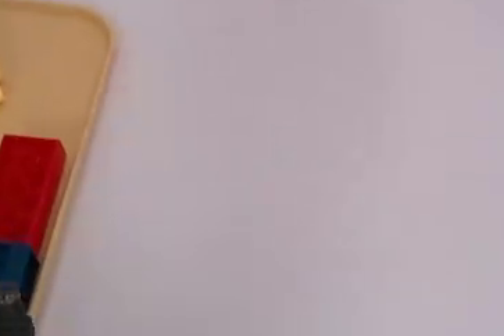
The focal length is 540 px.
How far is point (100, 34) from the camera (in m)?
0.375
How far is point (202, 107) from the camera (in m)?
0.357
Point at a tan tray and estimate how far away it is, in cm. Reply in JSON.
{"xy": [50, 49], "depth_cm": 36.3}
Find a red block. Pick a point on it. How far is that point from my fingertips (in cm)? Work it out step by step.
Where the fingertips would meet: at (289, 317), depth ≈ 9.5 cm
Red block: at (20, 190), depth ≈ 28.7 cm
Ahead = object depth - fingertip depth = 28.7 - 9.5 = 19.2 cm
Right of the fingertips ≈ -14.2 cm
Down from the fingertips ≈ 0.3 cm
Total distance = sqrt(ahead^2 + right^2 + down^2) = sqrt(19.2^2 + (-14.2)^2 + 0.3^2) = 23.9 cm
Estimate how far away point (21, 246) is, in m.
0.264
